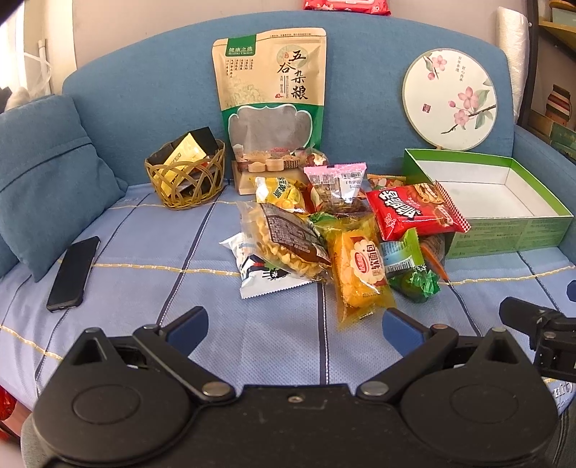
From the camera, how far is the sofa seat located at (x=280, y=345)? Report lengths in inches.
Roughly 8.9 inches.
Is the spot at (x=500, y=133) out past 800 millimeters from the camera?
No.
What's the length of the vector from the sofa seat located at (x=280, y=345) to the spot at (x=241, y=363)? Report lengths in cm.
Roughly 3.8 centimeters.
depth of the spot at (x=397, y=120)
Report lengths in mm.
Roughly 425 millimeters.
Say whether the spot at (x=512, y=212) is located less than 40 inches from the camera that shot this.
Yes.
